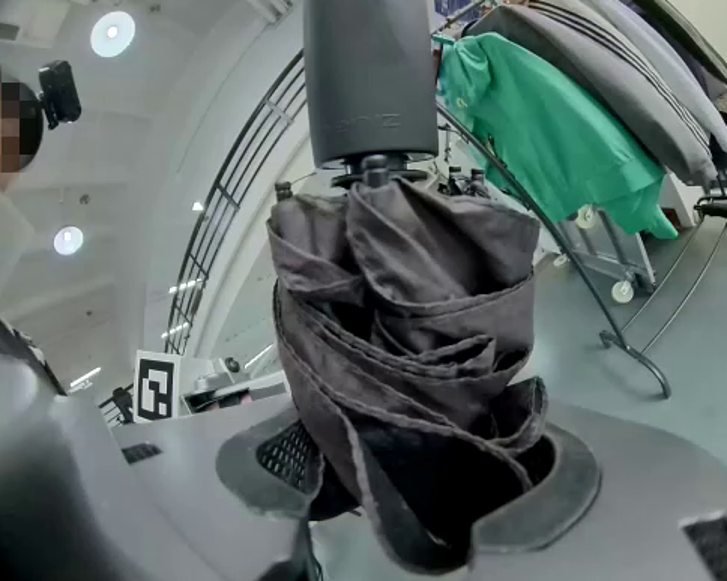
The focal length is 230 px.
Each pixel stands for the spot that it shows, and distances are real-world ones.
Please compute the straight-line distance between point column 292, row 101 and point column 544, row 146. About 2.88 m.
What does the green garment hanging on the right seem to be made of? It seems to be made of fabric.
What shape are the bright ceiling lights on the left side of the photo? They are round.
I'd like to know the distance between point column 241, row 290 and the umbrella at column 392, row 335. About 3.44 m.
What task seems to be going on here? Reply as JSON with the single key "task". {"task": "gripping or handling a folded umbrella"}
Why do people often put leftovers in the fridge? The cold slows the growth of bacteria, so the food stays safe to eat for longer.
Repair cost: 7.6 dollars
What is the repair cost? 7.6 dollars
